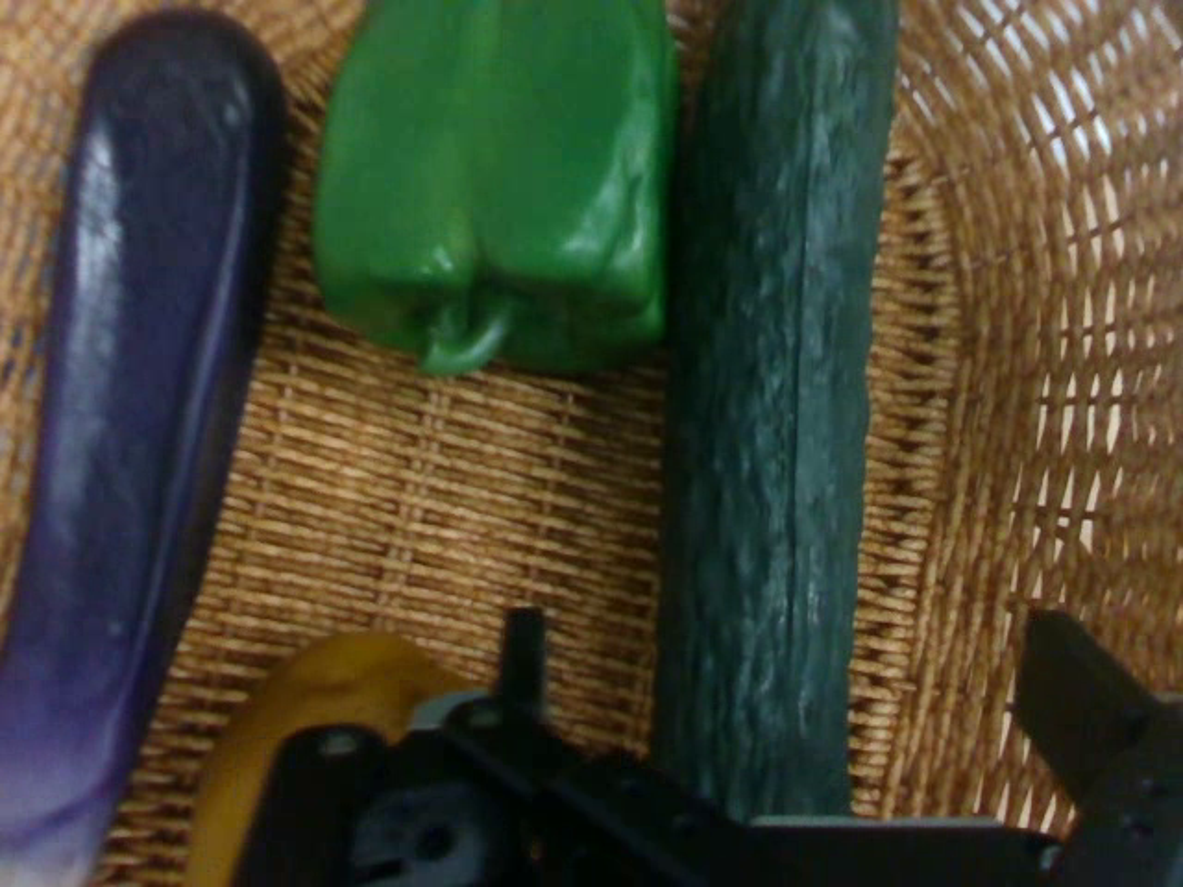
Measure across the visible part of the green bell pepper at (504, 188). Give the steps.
Actual size ≈ 6.1 cm
Edges: (317, 188), (666, 188)
Apparent size = 666 - 317 = 349 px
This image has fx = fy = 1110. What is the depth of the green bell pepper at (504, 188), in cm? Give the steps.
Distance = focal length · actual size / apparent size = 1110 · 6.1 / 349 = 19.4 cm
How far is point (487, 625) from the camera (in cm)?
24.7
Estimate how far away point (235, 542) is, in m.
0.247
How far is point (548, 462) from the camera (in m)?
0.253
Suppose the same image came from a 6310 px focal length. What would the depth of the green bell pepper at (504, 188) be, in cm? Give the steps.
Distance = focal length · actual size / apparent size = 6310 · 6.1 / 349 = 110.3 cm
